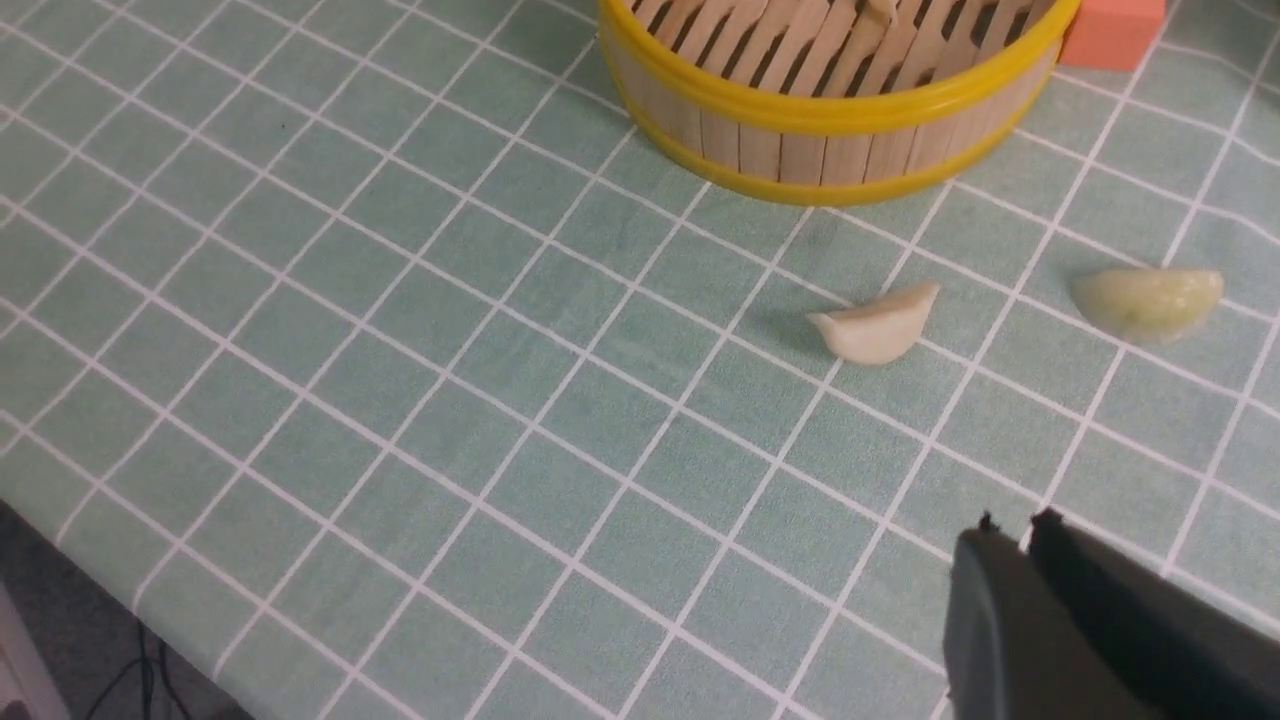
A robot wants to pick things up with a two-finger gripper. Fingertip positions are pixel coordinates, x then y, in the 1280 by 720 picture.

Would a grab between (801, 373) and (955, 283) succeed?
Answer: Yes

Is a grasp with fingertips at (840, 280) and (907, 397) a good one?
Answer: Yes

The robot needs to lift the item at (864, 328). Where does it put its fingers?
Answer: [[853, 281], [908, 389]]

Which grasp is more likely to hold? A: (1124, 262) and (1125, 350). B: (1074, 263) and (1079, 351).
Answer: A

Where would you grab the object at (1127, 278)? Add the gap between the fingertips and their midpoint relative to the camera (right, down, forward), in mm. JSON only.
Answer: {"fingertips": [[1140, 355], [1144, 263]], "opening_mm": 44, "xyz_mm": [200, -28, 377]}

